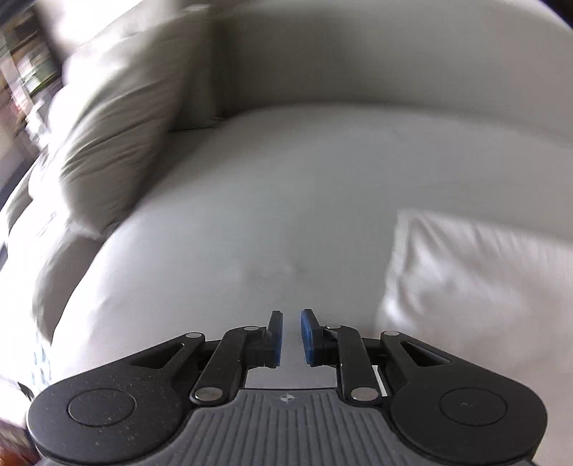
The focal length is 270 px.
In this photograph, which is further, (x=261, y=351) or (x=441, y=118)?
(x=441, y=118)

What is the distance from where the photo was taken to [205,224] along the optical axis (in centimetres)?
22.2

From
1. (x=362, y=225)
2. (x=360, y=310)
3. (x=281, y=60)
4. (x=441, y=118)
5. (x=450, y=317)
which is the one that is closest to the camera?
(x=450, y=317)

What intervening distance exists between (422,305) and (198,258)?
0.161 metres

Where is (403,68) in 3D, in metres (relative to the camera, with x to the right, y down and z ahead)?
(0.151, -0.247, 0.270)

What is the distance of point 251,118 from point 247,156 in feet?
0.395

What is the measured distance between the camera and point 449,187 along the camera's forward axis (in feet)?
0.580

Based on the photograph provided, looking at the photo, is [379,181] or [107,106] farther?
[107,106]

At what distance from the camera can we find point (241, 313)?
15.9 cm

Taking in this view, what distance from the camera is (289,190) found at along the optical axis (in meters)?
0.223

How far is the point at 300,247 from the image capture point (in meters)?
0.181

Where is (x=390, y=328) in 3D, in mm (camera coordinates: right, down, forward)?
(53, 40, 130)

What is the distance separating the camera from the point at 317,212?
0.648ft

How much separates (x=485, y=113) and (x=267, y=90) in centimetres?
32.8

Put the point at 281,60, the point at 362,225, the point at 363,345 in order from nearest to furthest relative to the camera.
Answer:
the point at 363,345 → the point at 362,225 → the point at 281,60

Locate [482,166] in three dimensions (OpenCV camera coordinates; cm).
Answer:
(17.2, -7.7, 18.3)

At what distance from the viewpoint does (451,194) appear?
0.564ft

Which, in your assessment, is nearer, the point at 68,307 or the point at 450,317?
the point at 450,317

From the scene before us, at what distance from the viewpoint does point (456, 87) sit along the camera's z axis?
24.9 cm

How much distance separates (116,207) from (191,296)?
0.236 metres

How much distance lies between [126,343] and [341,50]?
16.63 inches

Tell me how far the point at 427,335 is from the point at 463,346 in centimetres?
2.1

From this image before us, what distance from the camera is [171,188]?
11.15 inches
